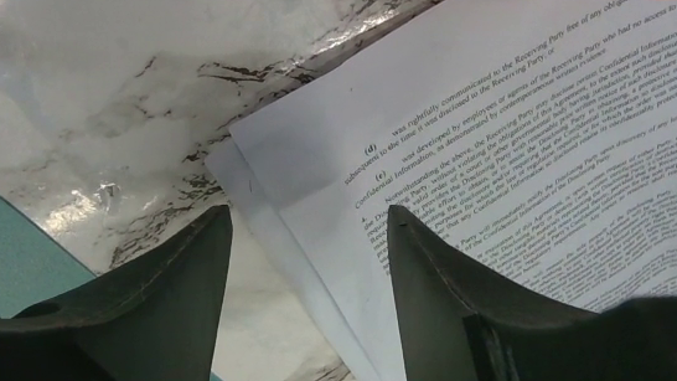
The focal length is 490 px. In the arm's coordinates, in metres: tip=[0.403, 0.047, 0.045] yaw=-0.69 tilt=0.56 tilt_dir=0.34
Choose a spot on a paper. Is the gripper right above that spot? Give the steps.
Paper: pixel (526, 113)
Where the gripper would land: (286, 180)
Offset right in the image ≈ 0.104 m
Offset up in the image ≈ 0.011 m
Image right, in the arm's axes = (cos(yaw), sin(yaw)) = (cos(-0.69), sin(-0.69)) = (0.771, -0.637)
Image up, in the arm's axes = (-sin(yaw), cos(yaw)) = (0.637, 0.771)
Move = offset right × image right + offset up × image up = 0.104 × (0.771, -0.637) + 0.011 × (0.637, 0.771) = (0.087, -0.058) m
New position = tip + move = (0.403, 0.047) + (0.087, -0.058) = (0.490, -0.011) m
Distance to move = √(0.087² + (-0.058)²) = 0.105 m
Lined up (within 0.02 m)? 0.105 ≥ 0.02, so no
